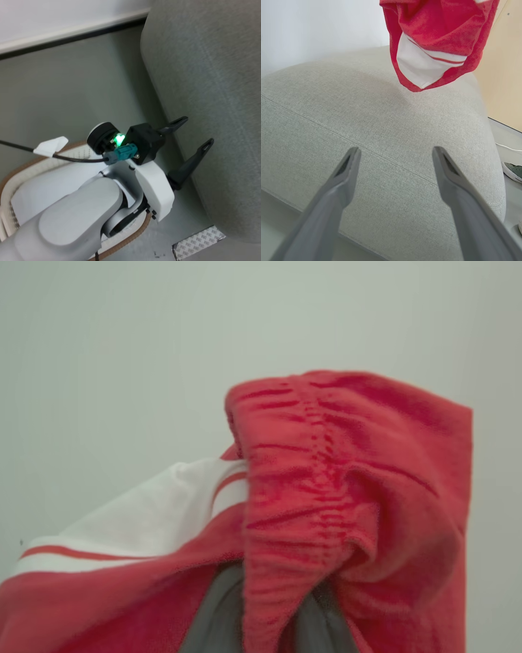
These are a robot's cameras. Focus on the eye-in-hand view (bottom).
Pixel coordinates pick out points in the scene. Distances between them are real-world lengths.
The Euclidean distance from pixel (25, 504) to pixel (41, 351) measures 18.6 centimetres.
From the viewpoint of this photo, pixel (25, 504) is 42.0 centimetres away.
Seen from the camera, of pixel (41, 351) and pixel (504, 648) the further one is pixel (504, 648).
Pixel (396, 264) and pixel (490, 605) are 55.6 centimetres apart.
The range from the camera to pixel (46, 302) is 42.0 centimetres.
